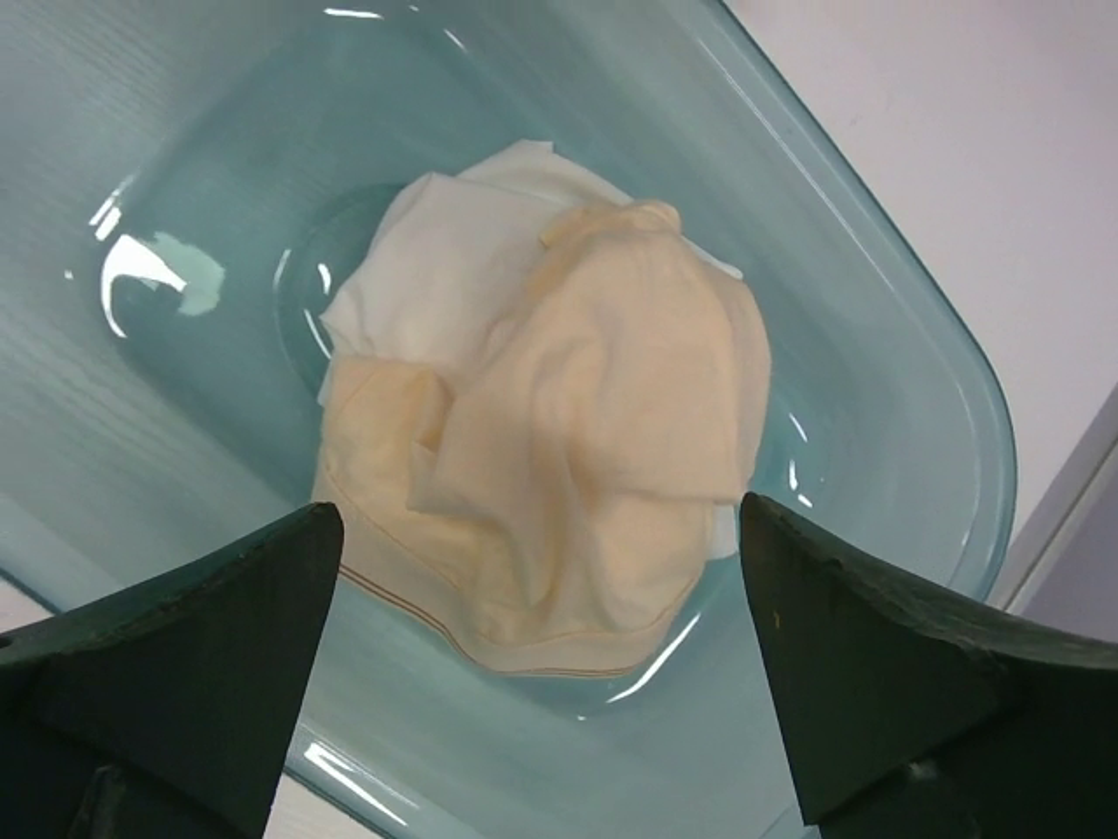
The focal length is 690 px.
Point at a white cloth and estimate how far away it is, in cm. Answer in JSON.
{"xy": [456, 245], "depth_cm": 23.6}
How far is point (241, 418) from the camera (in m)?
0.262
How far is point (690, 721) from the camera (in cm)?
32.7
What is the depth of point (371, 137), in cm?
26.0
